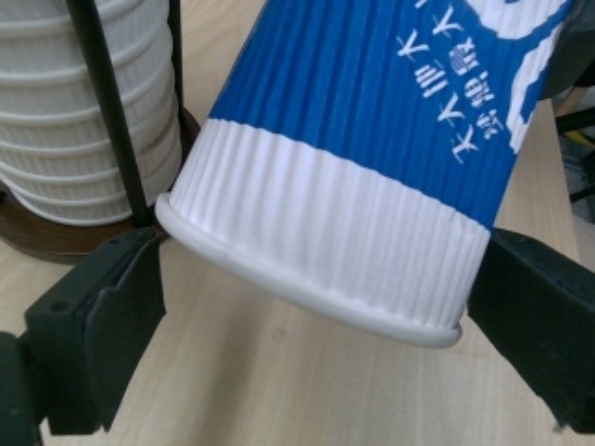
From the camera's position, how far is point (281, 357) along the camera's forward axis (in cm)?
16.8

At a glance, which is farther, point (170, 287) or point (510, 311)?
point (170, 287)

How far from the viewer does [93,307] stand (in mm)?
65

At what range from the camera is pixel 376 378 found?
0.172m

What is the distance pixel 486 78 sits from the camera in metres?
0.070

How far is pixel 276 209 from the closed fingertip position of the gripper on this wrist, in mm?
47

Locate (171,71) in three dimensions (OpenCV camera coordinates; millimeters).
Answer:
(-50, -60, 156)

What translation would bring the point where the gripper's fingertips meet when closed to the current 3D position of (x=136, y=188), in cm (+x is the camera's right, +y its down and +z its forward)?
(-6.5, -2.1, 3.7)

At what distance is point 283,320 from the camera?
17.7cm

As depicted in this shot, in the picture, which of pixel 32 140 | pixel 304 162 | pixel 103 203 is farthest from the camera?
pixel 103 203

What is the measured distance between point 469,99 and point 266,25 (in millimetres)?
38

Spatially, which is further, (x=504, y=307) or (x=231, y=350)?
(x=231, y=350)

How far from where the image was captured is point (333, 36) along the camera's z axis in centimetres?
6.7

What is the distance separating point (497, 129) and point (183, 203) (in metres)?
0.059

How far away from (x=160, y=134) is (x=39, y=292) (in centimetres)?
8.3

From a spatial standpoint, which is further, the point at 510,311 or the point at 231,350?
the point at 231,350

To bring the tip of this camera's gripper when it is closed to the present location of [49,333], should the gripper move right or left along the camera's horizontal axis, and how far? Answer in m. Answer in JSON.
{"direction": "left", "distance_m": 0.042}

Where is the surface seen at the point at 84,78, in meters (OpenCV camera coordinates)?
(-0.061, -0.041, 0.112)

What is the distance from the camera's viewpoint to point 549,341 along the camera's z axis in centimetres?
7.0

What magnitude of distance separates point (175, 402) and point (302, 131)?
0.127 meters

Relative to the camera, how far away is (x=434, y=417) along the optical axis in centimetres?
16.7

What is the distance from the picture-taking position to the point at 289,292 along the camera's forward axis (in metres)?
0.069

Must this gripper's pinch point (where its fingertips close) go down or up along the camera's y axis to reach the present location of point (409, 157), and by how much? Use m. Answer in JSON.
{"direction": "up", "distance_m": 0.019}

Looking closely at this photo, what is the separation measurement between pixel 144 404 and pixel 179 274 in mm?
55

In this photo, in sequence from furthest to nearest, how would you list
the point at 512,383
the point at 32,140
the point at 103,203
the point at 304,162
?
the point at 512,383 → the point at 103,203 → the point at 32,140 → the point at 304,162

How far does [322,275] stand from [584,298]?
41mm

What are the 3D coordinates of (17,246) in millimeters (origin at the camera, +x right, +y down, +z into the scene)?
(-117, 10, 162)
